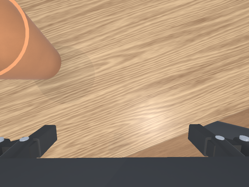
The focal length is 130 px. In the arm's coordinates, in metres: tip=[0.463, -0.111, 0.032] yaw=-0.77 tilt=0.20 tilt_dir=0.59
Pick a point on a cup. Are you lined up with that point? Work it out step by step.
Cup: at (33, 51)
Where the gripper would land: (119, 113)
Gap right in the picture ~ -0.085 m
Gap up in the picture ~ 0.072 m
Picture right, in the arm's axes = (cos(yaw), sin(yaw)) = (cos(-0.77), sin(-0.77)) = (0.718, -0.696)
Picture up, in the arm's axes = (-sin(yaw), cos(yaw)) = (0.696, 0.718)
Move = gap right * picture right + gap up * picture up = -0.085 * (0.718, -0.696) + 0.072 * (0.696, 0.718) = (-0.011, 0.111) m
Goal = tip + move = (0.463, -0.111) + (-0.011, 0.111) = (0.452, 0.000) m
Length of the move = sqrt((-0.011)**2 + 0.111**2) = 0.112 m
Lined up (within 0.02 m)? 0.112 >= 0.02, so no
